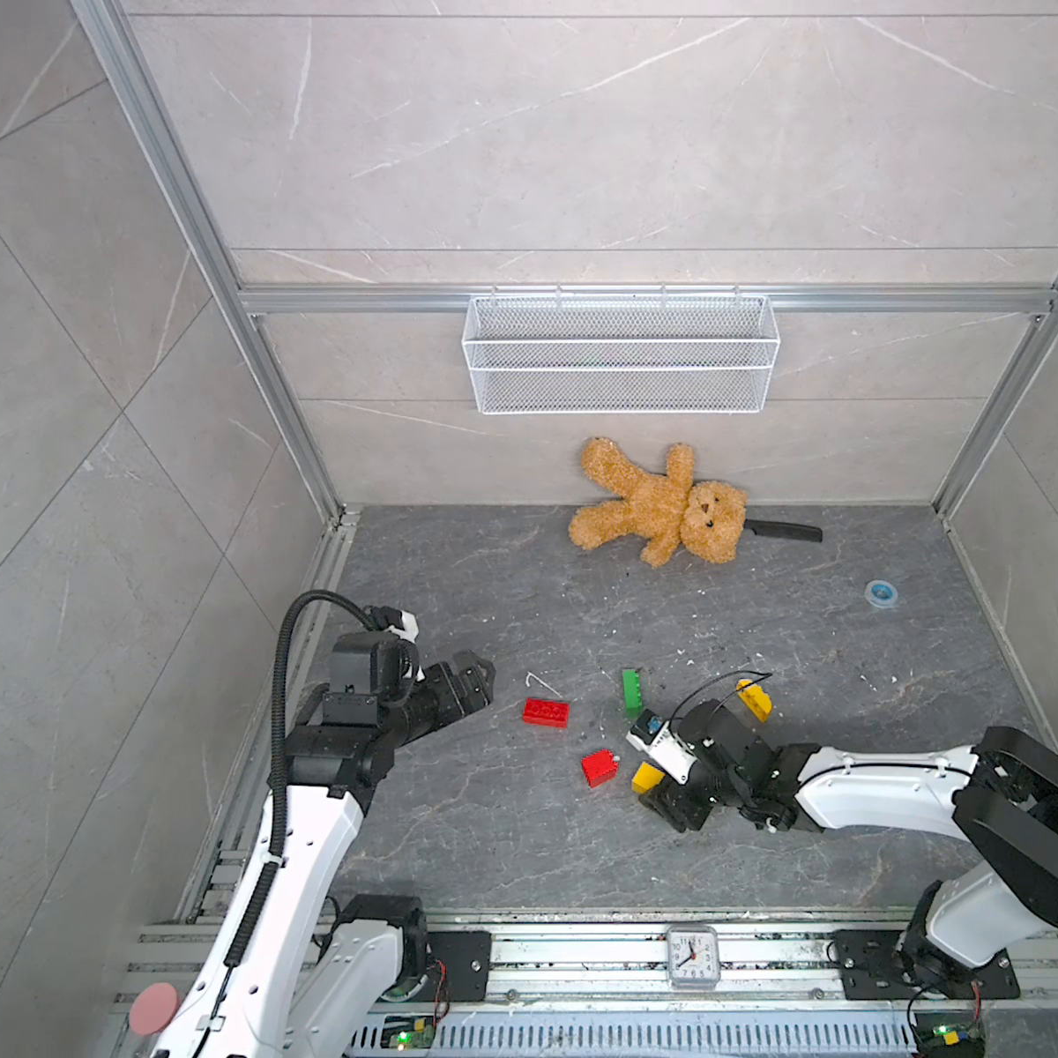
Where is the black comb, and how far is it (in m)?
(789, 531), 1.196 m
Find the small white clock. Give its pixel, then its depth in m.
(694, 954), 0.747 m
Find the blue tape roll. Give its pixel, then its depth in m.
(881, 594), 1.103 m
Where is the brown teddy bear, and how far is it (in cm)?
(670, 510), 113.4 cm
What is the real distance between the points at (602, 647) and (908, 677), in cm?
48.2
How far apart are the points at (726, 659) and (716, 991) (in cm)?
44.5
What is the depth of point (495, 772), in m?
0.909
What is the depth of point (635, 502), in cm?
114.4
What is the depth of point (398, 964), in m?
0.639
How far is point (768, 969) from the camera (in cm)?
76.4
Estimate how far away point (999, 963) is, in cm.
75.3
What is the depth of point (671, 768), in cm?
78.2
